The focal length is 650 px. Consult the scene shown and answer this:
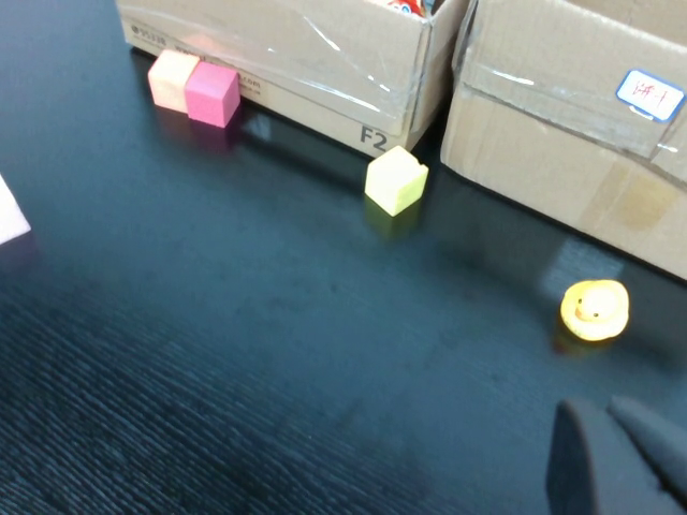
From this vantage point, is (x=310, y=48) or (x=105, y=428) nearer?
(x=105, y=428)

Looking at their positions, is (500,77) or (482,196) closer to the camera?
(500,77)

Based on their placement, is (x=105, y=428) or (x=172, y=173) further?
(x=172, y=173)

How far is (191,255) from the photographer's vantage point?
51.6cm

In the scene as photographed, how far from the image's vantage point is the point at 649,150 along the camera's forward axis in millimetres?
460

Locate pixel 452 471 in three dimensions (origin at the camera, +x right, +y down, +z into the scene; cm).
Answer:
(7.5, 13.4, 44.0)

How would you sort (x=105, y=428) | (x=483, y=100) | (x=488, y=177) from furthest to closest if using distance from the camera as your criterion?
(x=488, y=177), (x=483, y=100), (x=105, y=428)

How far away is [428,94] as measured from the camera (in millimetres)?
533

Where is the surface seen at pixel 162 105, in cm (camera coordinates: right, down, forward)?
(-16.4, -15.3, 60.2)

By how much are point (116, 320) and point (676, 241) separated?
17.02 inches

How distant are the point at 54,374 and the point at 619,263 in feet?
1.473

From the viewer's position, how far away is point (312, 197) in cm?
55.8

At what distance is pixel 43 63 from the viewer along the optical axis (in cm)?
61.6

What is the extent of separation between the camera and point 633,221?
0.521 meters

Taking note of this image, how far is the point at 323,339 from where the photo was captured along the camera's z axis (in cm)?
48.5

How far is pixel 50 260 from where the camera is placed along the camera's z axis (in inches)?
19.80

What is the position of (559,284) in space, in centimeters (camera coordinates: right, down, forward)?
(17.7, 1.0, 53.2)

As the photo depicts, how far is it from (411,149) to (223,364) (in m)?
0.263

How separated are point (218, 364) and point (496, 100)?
0.289 meters

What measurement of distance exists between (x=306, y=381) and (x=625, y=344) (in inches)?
9.74

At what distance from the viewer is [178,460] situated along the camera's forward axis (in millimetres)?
430

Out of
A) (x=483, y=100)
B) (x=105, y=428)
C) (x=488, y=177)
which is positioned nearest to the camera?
(x=105, y=428)

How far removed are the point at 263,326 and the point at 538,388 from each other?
207mm
